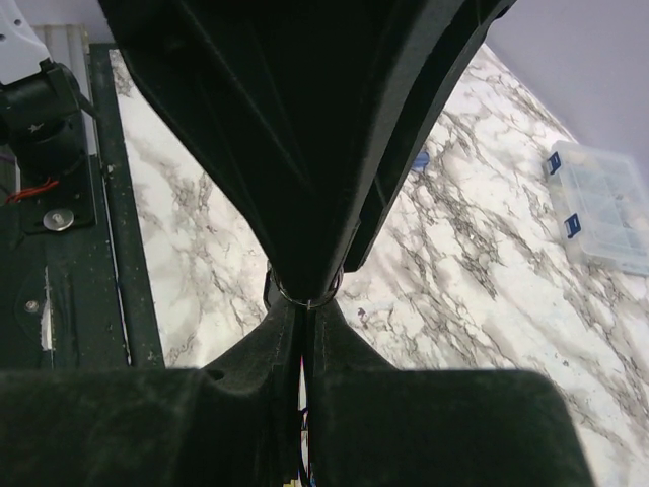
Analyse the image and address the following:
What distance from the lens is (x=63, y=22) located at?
0.608m

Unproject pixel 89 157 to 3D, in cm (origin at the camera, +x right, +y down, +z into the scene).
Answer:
(-29.5, -11.0, 48.8)

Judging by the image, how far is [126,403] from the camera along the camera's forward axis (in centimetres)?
3.1

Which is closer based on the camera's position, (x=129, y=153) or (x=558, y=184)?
(x=129, y=153)

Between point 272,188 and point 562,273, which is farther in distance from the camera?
point 562,273

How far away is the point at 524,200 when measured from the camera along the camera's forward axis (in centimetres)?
58.7

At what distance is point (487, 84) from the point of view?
0.733 m

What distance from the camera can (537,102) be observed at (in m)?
0.732

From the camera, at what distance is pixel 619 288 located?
1.730 feet

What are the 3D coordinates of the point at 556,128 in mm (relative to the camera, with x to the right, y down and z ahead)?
(405, -209, 698)

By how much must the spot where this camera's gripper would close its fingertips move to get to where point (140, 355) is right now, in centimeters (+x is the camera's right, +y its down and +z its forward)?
(-17.6, 8.6, 23.4)

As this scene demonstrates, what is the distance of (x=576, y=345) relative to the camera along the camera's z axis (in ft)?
1.540

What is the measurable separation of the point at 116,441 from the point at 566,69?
0.853 metres

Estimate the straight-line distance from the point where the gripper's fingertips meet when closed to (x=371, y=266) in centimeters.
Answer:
33.5

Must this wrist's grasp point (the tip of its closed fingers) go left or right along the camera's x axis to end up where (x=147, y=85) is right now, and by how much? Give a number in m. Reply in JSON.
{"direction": "left", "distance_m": 0.032}

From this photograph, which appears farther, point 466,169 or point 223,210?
point 466,169

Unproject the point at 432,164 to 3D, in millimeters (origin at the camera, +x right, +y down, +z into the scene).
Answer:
(156, -121, 591)

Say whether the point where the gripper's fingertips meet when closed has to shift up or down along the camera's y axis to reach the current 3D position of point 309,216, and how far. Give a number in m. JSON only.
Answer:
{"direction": "up", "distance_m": 0.027}

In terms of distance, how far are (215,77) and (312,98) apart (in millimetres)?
23

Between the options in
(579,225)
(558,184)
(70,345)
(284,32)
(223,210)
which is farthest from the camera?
(558,184)

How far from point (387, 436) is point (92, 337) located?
16.93 inches

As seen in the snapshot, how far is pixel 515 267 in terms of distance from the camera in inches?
20.33

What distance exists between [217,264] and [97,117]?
0.938 feet

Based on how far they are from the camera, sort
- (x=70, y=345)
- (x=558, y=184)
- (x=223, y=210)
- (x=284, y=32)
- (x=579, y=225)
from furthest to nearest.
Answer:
(x=558, y=184) > (x=579, y=225) > (x=223, y=210) > (x=70, y=345) > (x=284, y=32)

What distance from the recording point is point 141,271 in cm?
42.9

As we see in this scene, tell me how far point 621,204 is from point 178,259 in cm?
60.1

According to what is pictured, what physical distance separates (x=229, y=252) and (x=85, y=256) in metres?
0.152
